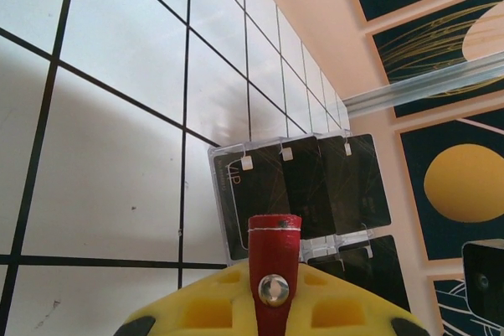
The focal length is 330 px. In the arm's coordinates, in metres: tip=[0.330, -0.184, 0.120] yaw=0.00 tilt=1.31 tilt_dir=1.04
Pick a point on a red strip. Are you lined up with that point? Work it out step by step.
Red strip: at (275, 247)
Where the gripper would land if it went straight down: (37, 303)
Error right in the image ≈ -0.022 m, ignoring height (the point only appears right of the landing spot because of the viewpoint)
Error up in the image ≈ 0.002 m
Image right, in the arm's axes = (cos(yaw), sin(yaw)) = (cos(0.00), sin(0.00)) = (1.000, 0.000)
Image up, in the arm's axes = (-sin(yaw), cos(yaw)) = (0.000, 1.000)
Move = error right × image right + error up × image up = -0.022 × (1.000, 0.000) + 0.002 × (0.000, 1.000) = (-0.022, 0.002) m
New position = tip + move = (0.330, -0.184) + (-0.022, 0.002) = (0.308, -0.182) m
Distance to move = √((-0.022)² + 0.002²) = 0.022 m
Lined up (within 0.02 m)? 0.022 ≥ 0.02, so no
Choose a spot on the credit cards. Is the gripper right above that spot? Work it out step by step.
Credit cards: at (305, 193)
Where the gripper would land if it went straight down: (37, 303)
Error right in the image ≈ 0.157 m
Error up in the image ≈ 0.100 m
Image right, in the arm's axes = (cos(yaw), sin(yaw)) = (cos(0.00), sin(0.00)) = (1.000, 0.000)
Image up, in the arm's axes = (-sin(yaw), cos(yaw)) = (0.000, 1.000)
Move = error right × image right + error up × image up = 0.157 × (1.000, 0.000) + 0.100 × (0.000, 1.000) = (0.157, 0.100) m
New position = tip + move = (0.330, -0.184) + (0.157, 0.100) = (0.487, -0.084) m
Distance to move = √(0.157² + 0.100²) = 0.186 m
Lined up (within 0.02 m)? 0.186 ≥ 0.02, so no
